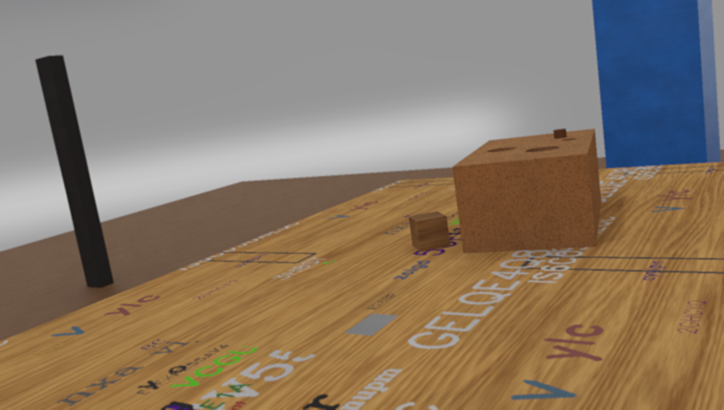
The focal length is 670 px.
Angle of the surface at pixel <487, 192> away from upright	0°
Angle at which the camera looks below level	10°
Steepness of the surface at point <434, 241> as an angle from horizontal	90°
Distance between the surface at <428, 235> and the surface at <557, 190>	10 cm
